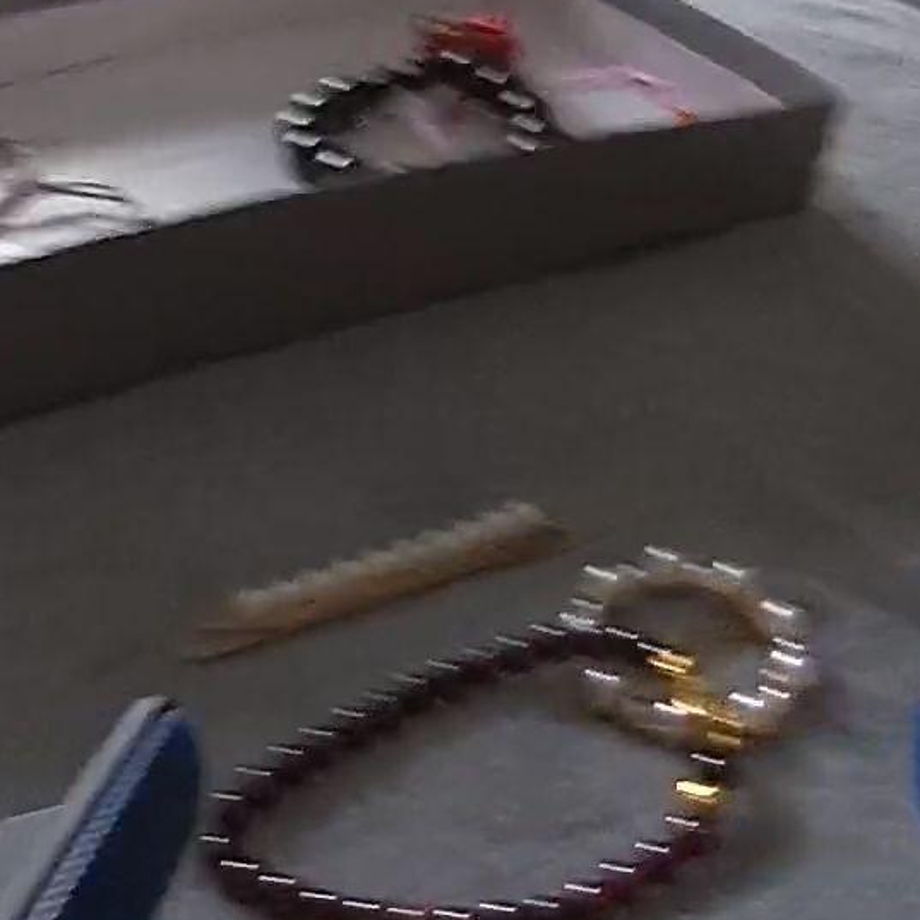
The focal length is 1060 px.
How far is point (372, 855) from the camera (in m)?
0.130
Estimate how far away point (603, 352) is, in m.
0.233
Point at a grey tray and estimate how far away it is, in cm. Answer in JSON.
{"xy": [271, 281], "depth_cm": 20.5}
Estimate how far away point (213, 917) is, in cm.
11.8
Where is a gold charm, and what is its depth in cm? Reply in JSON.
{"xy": [716, 716], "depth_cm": 15.1}
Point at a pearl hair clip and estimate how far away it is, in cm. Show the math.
Position in the image: (376, 583)
Endpoints: (192, 638), (557, 521)
Apparent span = √((557 − 192)² + (638 − 521)²) = 383 px
True span ≈ 6.6 cm
Distance from the camera = focal length × true span / apparent span = 1060 × 6.6 / 383 = 18.3 cm
